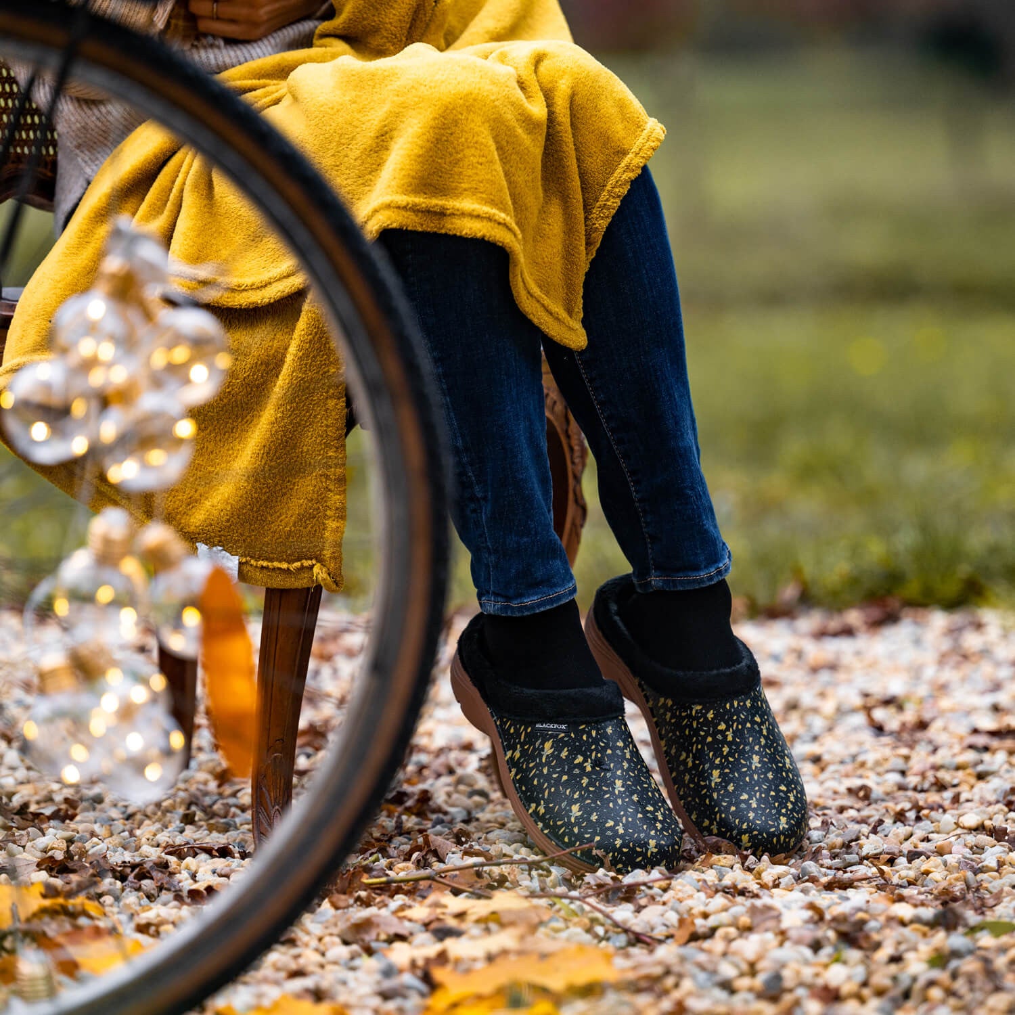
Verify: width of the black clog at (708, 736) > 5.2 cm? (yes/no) yes
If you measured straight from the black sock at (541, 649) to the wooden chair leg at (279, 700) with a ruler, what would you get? 19.2 cm
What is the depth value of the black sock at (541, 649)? 130.1 cm
